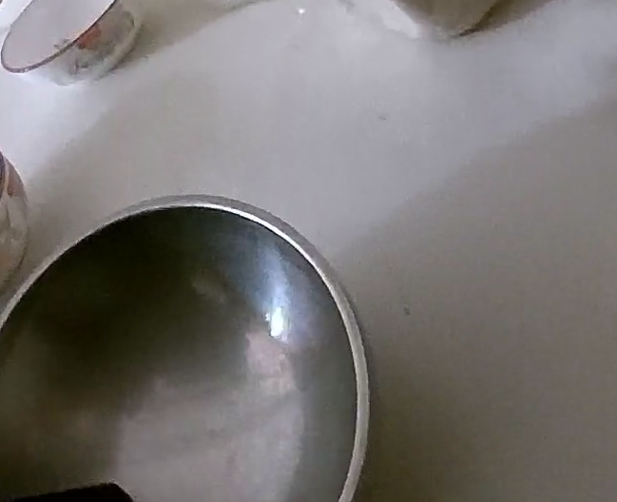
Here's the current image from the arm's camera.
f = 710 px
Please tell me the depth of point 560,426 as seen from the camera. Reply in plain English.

Point 560,426 appears at a camera distance of 17.4 cm.

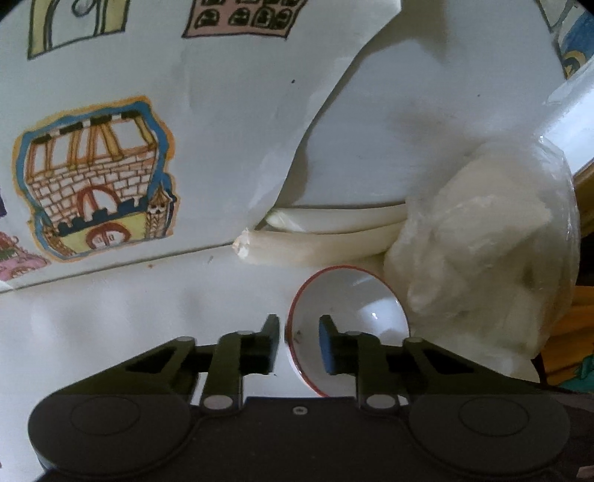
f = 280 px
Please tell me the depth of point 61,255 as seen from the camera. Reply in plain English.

Point 61,255 appears at a camera distance of 11.5 cm.

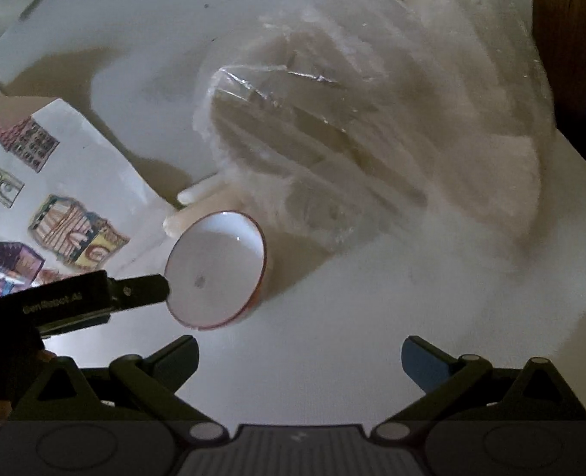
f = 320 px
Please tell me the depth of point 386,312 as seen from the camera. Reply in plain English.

Point 386,312 appears at a camera distance of 19.2 cm.

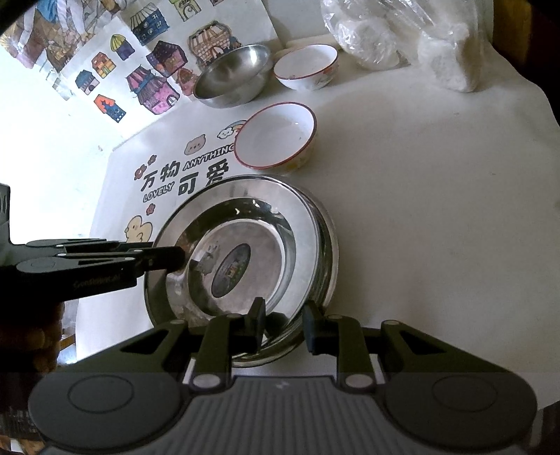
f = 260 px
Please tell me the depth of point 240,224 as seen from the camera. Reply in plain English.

Point 240,224 appears at a camera distance of 20.8 cm.

